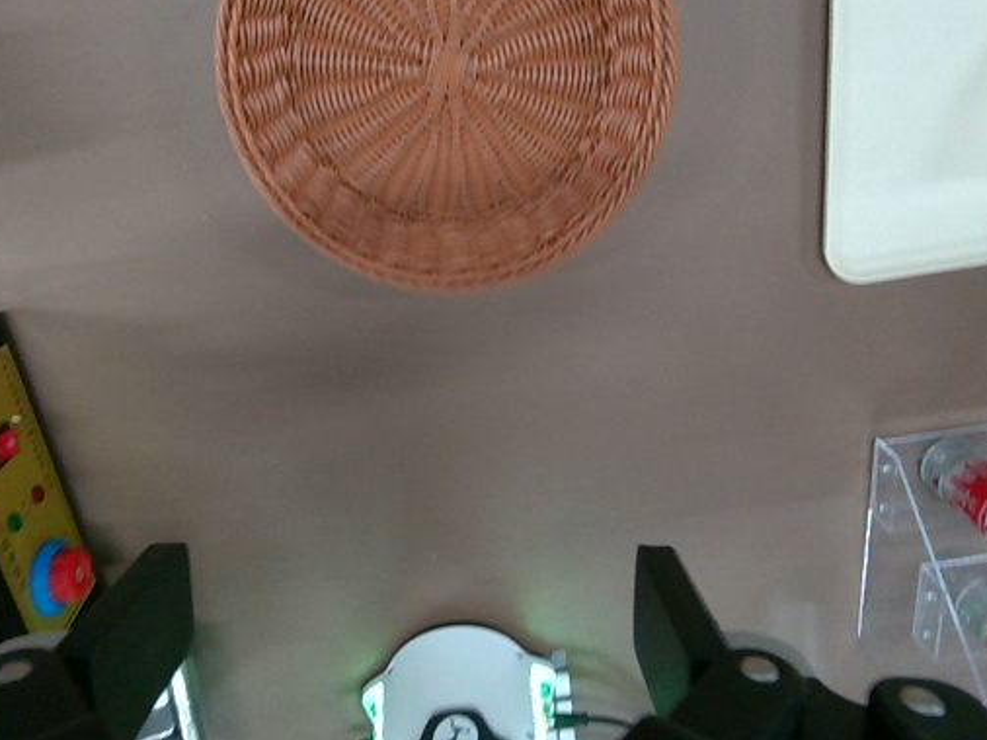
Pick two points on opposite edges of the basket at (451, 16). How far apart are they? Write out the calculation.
Physical size ≈ 28.8 cm
Opposite edges: (217, 63), (675, 63)
Apparent size = 675 − 217 = 458 px
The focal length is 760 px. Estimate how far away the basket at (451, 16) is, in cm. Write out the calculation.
Distance = focal length × physical size / apparent size = 760 × 28.8 / 458 = 47.8 cm
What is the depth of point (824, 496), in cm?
68.0
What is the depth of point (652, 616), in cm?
13.2
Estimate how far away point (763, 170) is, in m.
0.567
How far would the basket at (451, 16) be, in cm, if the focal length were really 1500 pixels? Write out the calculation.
Distance = focal length × physical size / apparent size = 1500 × 28.8 / 458 = 94.3 cm
